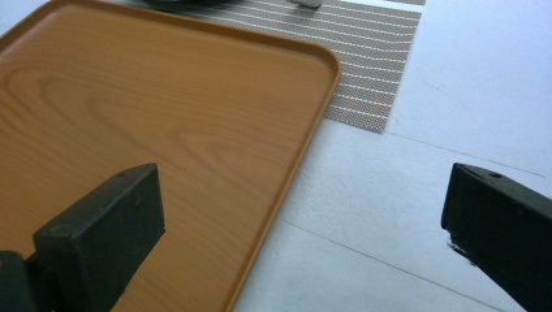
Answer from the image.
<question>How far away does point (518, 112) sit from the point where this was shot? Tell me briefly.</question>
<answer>Roughly 8.2 inches from the viewpoint.</answer>
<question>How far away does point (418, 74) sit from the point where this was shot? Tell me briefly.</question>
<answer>Roughly 9.3 inches from the viewpoint.</answer>
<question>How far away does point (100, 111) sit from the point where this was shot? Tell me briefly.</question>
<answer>Roughly 10.0 inches from the viewpoint.</answer>
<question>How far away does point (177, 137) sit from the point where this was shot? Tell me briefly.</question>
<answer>Roughly 9.0 inches from the viewpoint.</answer>
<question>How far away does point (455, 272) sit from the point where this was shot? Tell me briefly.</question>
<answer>Roughly 6.4 inches from the viewpoint.</answer>
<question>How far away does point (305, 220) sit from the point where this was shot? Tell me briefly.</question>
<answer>Roughly 7.4 inches from the viewpoint.</answer>
